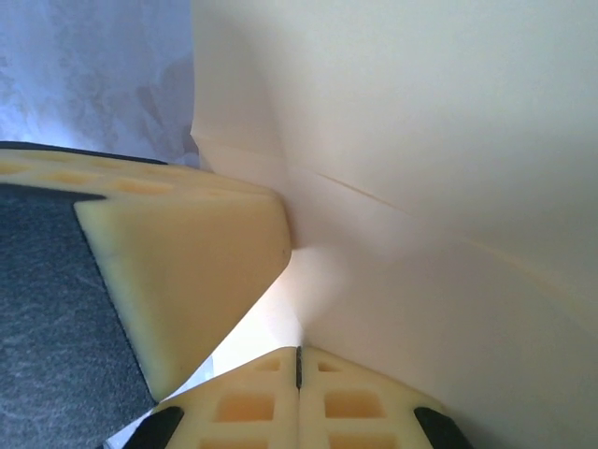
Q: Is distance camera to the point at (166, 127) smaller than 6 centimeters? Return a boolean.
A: False
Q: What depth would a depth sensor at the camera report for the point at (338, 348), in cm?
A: 8.4 centimeters.
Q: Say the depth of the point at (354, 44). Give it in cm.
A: 6.0 centimeters.
